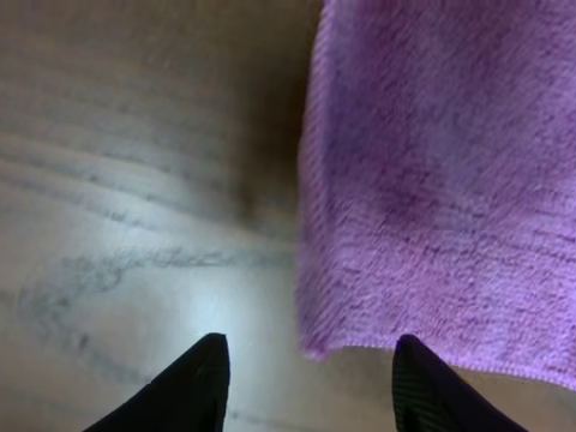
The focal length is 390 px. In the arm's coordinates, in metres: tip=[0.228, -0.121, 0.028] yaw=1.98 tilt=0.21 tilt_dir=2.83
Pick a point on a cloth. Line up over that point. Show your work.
Cloth: at (495, 149)
Going straight down, the gripper lands at: (287, 279)
Error right in the image ≈ 0.069 m
Error up in the image ≈ 0.043 m
Image right, in the arm's axes = (cos(yaw), sin(yaw)) = (cos(1.98), sin(1.98)) = (-0.398, 0.917)
Image up, in the arm's axes = (-sin(yaw), cos(yaw)) = (-0.917, -0.398)
Move = error right * image right + error up * image up = 0.069 * (-0.398, 0.917) + 0.043 * (-0.917, -0.398) = (-0.067, 0.046) m
Target = tip + move = (0.228, -0.121) + (-0.067, 0.046) = (0.161, -0.075) m
Length of the move = sqrt((-0.067)^2 + 0.046^2) = 0.081 m
Already lined up (within 0.02 m)? 0.081 >= 0.02, so no
